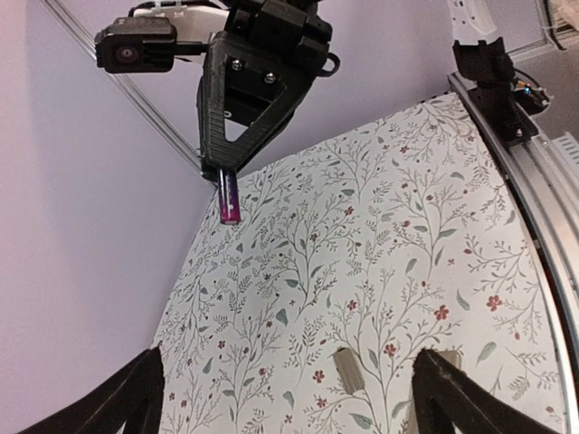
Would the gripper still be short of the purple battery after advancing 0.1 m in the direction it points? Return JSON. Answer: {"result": false}
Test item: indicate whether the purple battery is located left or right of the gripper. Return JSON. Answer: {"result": "left"}
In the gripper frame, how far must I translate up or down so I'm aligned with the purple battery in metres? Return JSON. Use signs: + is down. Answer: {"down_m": -0.024}
